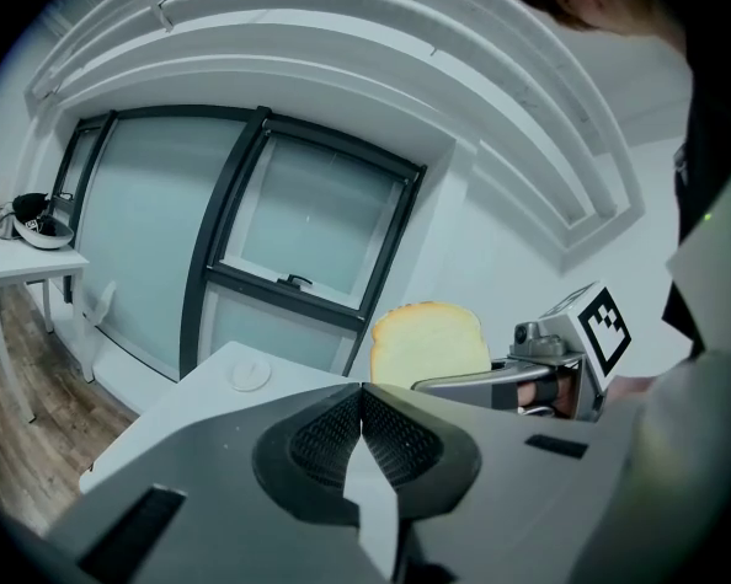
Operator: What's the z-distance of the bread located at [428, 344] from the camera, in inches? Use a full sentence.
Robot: In this image, the depth of the bread located at [428, 344] is roughly 6.1in.
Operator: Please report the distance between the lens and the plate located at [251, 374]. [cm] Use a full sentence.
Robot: In camera coordinates, the plate located at [251, 374] has a depth of 44.6cm.
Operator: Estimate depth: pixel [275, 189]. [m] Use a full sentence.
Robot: From where the picture was taken, pixel [275, 189] is about 0.796m away.
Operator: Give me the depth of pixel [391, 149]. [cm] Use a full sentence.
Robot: Seen from the camera, pixel [391, 149] lies at a depth of 79.1cm.
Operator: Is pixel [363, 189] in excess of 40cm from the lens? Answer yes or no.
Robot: Yes
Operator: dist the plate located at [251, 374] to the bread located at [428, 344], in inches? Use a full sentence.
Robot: The 3D distance between the plate located at [251, 374] and the bread located at [428, 344] comes to 20.0in.
